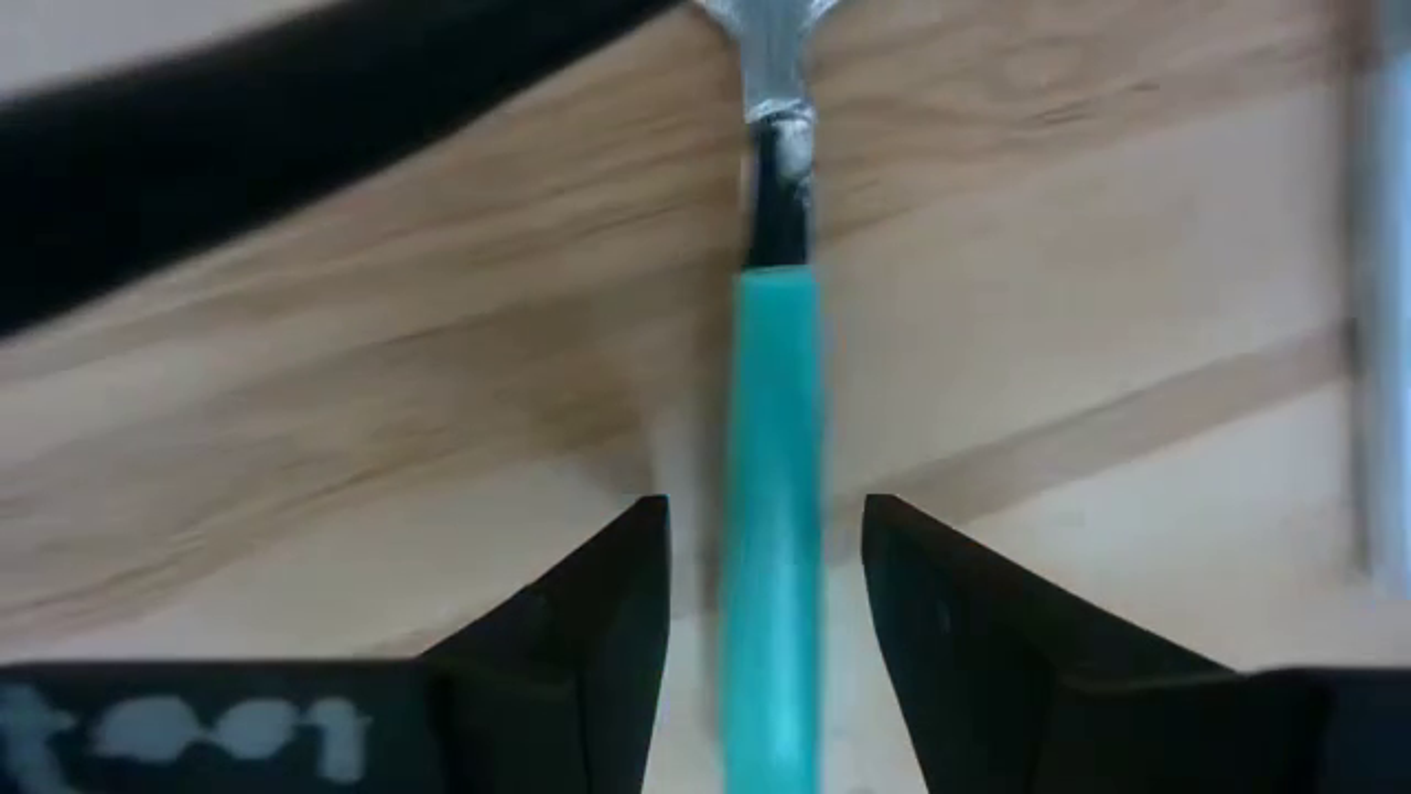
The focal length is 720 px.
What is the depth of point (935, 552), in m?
0.083
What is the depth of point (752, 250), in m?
0.107
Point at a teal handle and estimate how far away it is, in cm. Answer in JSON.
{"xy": [770, 442], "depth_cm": 11.3}
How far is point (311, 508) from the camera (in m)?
0.119
